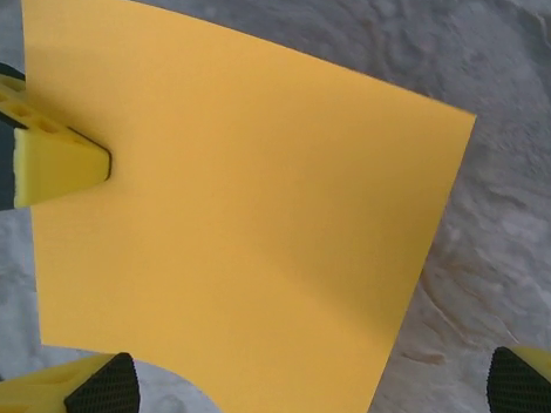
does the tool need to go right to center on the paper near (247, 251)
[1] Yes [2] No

2

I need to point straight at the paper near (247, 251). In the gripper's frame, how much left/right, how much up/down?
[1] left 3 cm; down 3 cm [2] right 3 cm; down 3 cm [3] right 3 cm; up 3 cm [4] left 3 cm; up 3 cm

1

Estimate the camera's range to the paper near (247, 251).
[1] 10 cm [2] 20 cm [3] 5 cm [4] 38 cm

2

